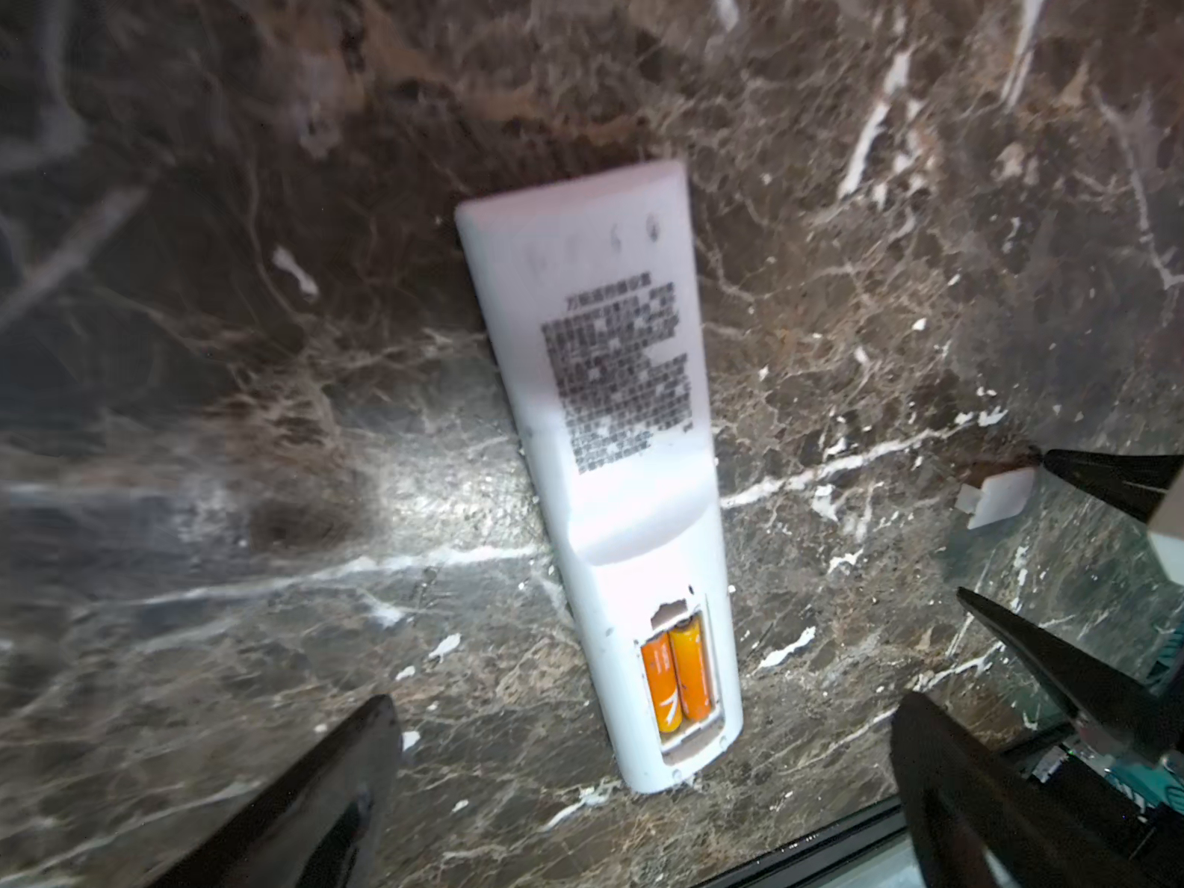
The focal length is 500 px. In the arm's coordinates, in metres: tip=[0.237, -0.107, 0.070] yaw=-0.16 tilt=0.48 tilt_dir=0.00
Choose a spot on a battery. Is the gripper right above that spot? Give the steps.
Battery: pixel (658, 649)
Going straight down, the gripper lands at: (536, 546)
Gap right in the image ≈ 0.029 m
Gap up in the image ≈ -0.031 m
Image right, in the arm's axes = (cos(yaw), sin(yaw)) = (cos(-0.16), sin(-0.16)) = (0.987, -0.159)
Image up, in the arm's axes = (-sin(yaw), cos(yaw)) = (0.159, 0.987)
Move = gap right × image right + gap up × image up = 0.029 × (0.987, -0.159) + (-0.031) × (0.159, 0.987) = (0.024, -0.035) m
Goal = tip + move = (0.237, -0.107) + (0.024, -0.035) = (0.261, -0.142) m
Length of the move = √(0.024² + (-0.035)²) = 0.042 m
Lined up (within 0.02 m)? 0.042 ≥ 0.02, so no
